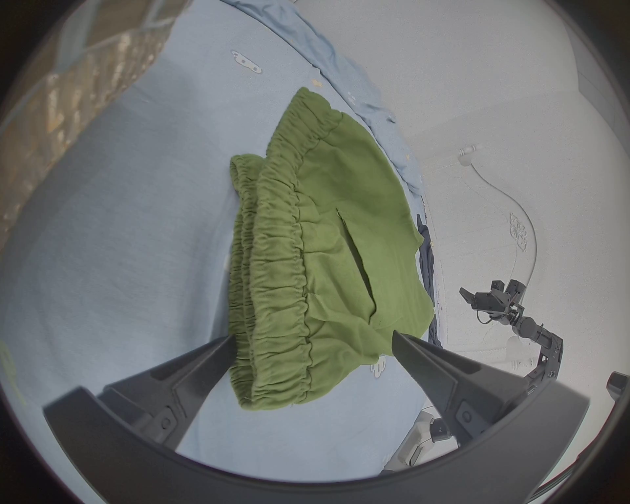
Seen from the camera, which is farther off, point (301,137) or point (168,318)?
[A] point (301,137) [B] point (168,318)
A
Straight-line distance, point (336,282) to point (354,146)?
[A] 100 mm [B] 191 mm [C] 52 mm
A
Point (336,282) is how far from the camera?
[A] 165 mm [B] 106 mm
B
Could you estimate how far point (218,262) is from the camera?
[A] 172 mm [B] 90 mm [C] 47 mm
B
